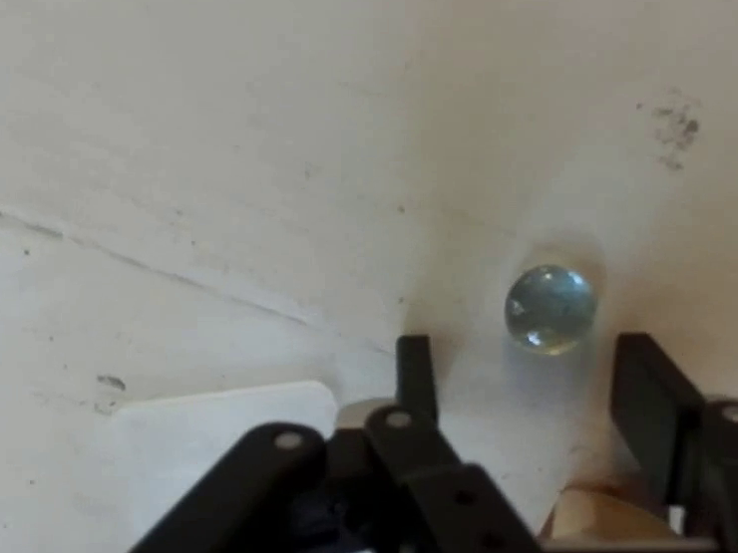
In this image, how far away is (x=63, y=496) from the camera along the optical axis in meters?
0.180

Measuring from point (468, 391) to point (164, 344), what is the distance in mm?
71

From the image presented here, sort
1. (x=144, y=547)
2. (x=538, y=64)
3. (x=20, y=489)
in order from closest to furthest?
(x=144, y=547)
(x=538, y=64)
(x=20, y=489)

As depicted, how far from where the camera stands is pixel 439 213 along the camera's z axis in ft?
0.520

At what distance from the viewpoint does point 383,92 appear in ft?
0.502

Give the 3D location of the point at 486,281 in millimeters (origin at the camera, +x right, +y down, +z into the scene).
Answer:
(26, 1, 162)

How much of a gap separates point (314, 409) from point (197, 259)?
44mm

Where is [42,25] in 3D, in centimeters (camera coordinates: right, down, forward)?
(-6.7, -5.2, 15.4)

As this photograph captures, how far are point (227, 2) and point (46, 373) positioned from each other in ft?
0.307

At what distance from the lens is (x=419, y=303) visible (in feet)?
0.537

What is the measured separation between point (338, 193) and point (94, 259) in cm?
5.7

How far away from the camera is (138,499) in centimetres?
18.0

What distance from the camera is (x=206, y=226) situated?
162 millimetres

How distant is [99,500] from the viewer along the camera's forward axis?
180 mm

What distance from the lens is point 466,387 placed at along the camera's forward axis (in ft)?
0.551

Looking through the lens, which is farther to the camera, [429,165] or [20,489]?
[20,489]

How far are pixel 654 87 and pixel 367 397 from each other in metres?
0.092

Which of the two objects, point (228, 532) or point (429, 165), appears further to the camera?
point (429, 165)

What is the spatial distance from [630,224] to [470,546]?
9.4 centimetres

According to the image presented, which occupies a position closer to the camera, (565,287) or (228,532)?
(228,532)

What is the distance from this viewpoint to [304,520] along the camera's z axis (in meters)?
0.114

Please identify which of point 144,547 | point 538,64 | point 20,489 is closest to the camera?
point 144,547

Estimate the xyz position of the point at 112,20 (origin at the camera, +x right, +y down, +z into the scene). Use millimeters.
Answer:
(-53, -53, 153)
